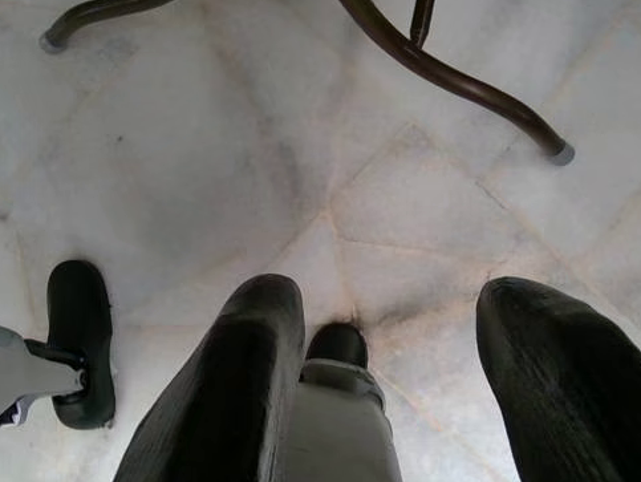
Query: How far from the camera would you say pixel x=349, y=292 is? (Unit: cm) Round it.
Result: Maybe 63 centimeters.
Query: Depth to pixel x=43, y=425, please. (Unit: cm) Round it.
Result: I'd say 63 centimeters.
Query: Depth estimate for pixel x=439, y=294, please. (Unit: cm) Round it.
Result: Maybe 63 centimeters.
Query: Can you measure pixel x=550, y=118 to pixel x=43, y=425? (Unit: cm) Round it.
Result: The distance is about 72 centimeters.
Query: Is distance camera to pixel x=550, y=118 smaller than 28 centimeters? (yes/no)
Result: no
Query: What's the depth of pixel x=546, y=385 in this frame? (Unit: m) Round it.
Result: It's 0.07 meters away.
